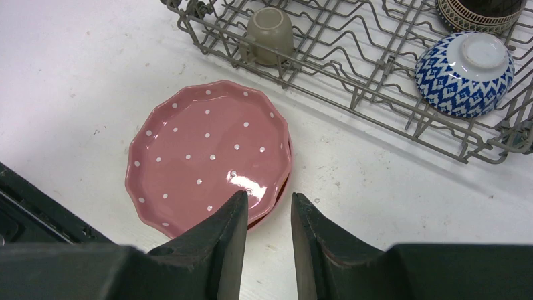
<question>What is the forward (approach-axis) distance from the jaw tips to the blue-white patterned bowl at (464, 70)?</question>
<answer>21.5 centimetres</answer>
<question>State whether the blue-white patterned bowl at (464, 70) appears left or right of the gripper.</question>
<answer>right</answer>
